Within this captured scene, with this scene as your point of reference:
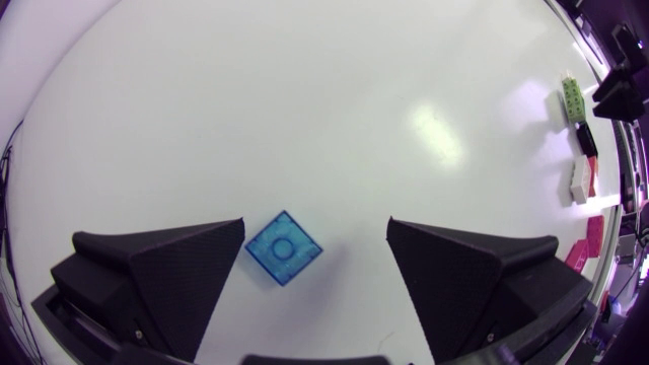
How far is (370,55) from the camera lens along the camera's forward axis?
16.9 centimetres

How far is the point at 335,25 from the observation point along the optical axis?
6.97 inches

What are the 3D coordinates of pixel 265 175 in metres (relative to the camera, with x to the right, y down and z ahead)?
(-0.031, 0.007, 0.144)

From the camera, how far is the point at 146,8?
0.193 meters

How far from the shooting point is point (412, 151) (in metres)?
0.150

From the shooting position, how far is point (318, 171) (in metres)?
0.145

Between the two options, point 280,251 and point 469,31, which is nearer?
point 280,251

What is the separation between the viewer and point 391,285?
5.06 inches

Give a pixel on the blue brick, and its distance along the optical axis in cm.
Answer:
(284, 247), 11.6 cm

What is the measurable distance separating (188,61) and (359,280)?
0.217 meters

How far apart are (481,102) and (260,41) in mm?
203

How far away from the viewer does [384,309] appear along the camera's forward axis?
0.408 feet

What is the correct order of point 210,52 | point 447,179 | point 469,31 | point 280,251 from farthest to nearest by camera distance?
point 469,31
point 210,52
point 447,179
point 280,251

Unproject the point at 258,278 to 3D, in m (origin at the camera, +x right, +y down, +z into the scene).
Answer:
(-0.035, 0.070, 0.128)

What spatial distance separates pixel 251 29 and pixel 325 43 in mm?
67

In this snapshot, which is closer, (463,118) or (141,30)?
(463,118)

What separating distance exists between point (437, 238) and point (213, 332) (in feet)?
0.497

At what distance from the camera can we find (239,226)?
0.360ft
